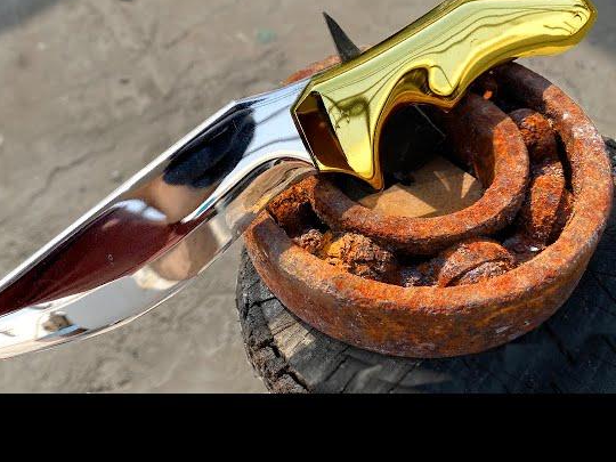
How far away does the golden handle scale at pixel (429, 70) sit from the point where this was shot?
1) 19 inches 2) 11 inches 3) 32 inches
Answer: 1
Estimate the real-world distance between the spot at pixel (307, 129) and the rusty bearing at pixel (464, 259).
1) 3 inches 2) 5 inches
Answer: 1
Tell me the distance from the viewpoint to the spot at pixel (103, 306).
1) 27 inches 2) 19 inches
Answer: 2
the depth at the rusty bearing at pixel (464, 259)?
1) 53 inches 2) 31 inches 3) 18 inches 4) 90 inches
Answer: 3
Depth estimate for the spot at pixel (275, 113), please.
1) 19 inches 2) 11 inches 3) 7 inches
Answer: 1
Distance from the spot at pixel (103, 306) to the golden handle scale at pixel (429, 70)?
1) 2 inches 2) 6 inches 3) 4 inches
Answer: 2
